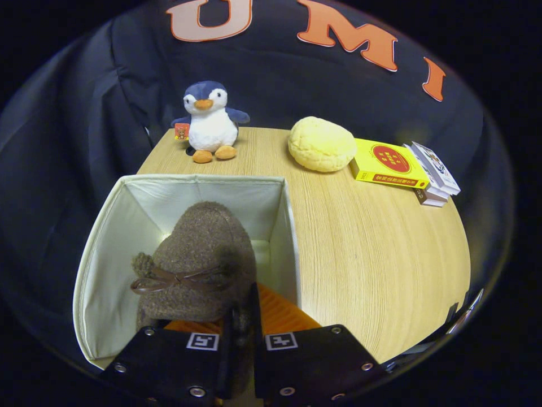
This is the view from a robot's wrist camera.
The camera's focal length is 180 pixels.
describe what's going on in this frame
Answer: A gripper with two black jaws carrying square markers is at a brown fuzzy item in an open cream fabric bin. The bin is on a light wood table, with a penguin plush, a fluffy yellow round thing and some books or boxes behind it. There's dark cloth at the back with orange letters on it.
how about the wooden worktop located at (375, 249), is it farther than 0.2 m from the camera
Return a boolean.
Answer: true
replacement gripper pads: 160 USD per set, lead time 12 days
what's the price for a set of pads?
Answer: A set of replacement gripper pads costs 160 USD.
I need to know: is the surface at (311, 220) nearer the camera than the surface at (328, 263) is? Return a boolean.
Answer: false
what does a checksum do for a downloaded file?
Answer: It lets you check that the file wasn't corrupted or changed, by comparing a computed value with the expected one.
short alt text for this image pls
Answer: Gripper with brown fuzzy item at a cream bin
